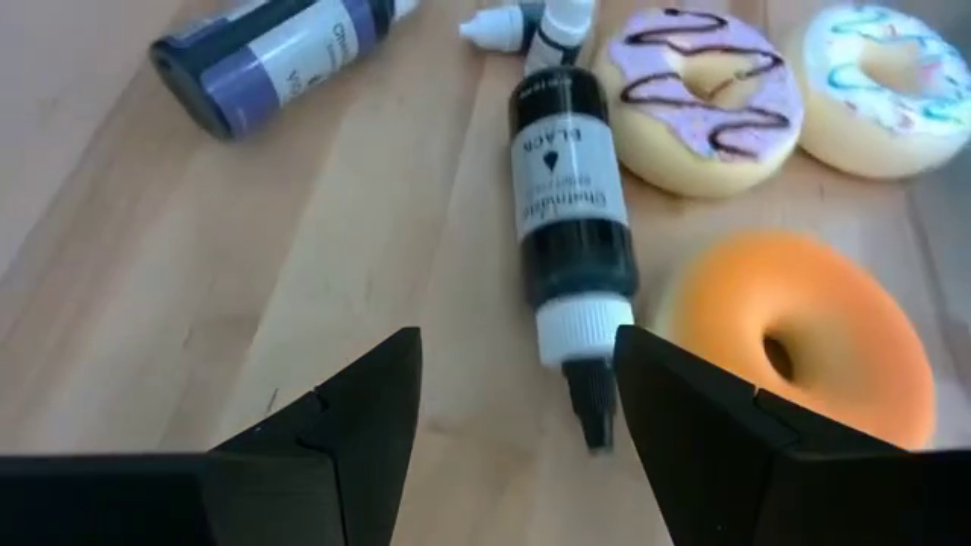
Taking x to grow rightward, would the offset dx = x_object - x_centre for the purple-labelled bottle at (281, 61) be negative or positive?
Answer:
Negative.
Which side, left or right, should the arm veer to avoid clipping the purple-labelled bottle at (281, 61)?
Answer:
Right.
